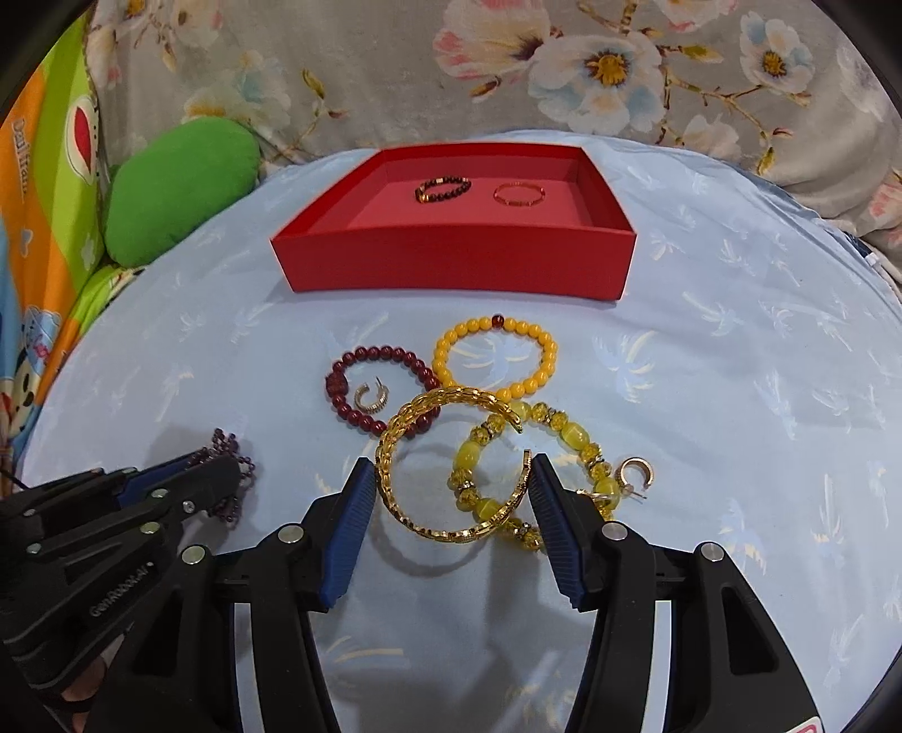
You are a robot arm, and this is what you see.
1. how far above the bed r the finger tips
approximately 0.7 inches
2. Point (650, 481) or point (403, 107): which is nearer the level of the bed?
point (650, 481)
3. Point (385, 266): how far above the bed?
approximately 0.8 inches
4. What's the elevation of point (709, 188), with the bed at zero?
approximately 0.6 inches
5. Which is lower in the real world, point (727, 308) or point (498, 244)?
point (727, 308)
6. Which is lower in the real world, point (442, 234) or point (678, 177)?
point (678, 177)
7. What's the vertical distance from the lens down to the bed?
approximately 5.6 inches
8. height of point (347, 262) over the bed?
approximately 1.0 inches
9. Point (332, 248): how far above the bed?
approximately 1.5 inches
